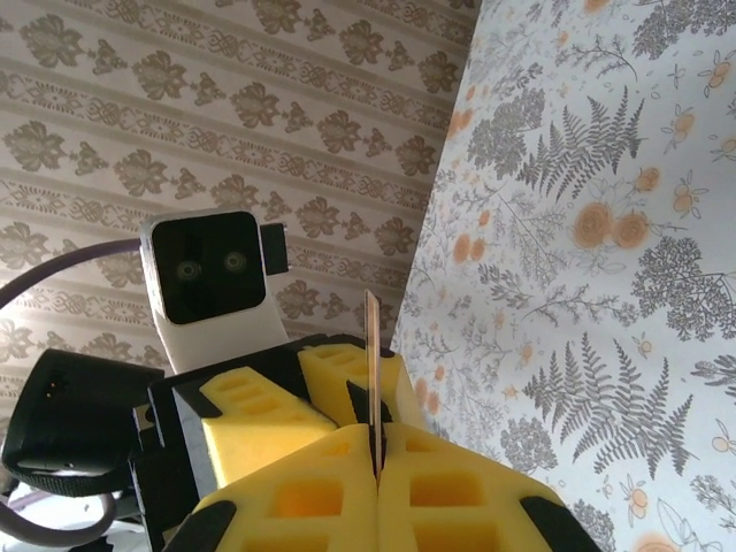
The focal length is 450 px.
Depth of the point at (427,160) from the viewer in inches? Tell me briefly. Roughly 30.4in.
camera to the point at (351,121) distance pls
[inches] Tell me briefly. Roughly 28.5in.
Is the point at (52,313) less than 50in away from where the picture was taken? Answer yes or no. yes
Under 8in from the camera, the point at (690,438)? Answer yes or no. no
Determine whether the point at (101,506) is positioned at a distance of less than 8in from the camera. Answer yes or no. no
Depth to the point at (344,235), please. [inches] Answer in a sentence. I'd say 29.8in.
